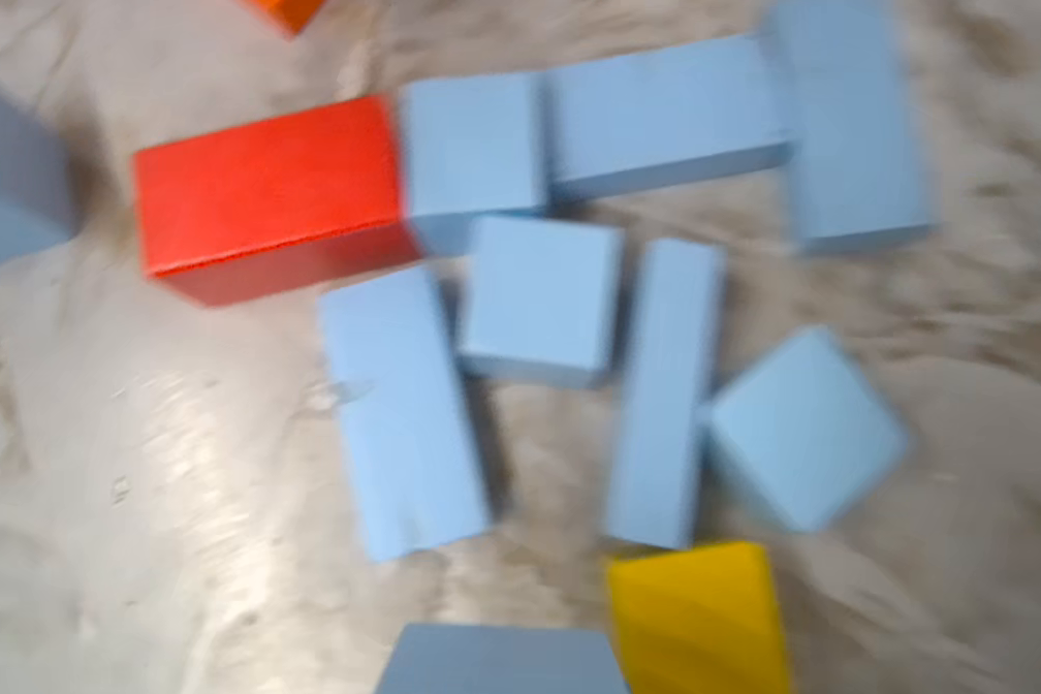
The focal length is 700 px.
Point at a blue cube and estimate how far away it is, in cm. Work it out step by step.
Location: (537, 328)
Edges: (466, 292), (614, 310)
Apparent span = sqrt((614 - 466)^2 + (310 - 292)^2) = 149 px
True span: about 3.2 cm
Distance = focal length * true span / apparent span = 700 * 3.2 / 149 = 15.0 cm
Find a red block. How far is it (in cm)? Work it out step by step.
Location: (269, 203)
Edges: (142, 236), (399, 176)
Apparent span = sqrt((399 - 142)^2 + (236 - 176)^2) = 264 px
True span: about 5.8 cm
Distance = focal length * true span / apparent span = 700 * 5.8 / 264 = 15.4 cm
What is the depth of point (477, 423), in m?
0.17
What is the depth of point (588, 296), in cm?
14.7
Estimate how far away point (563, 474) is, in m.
0.17
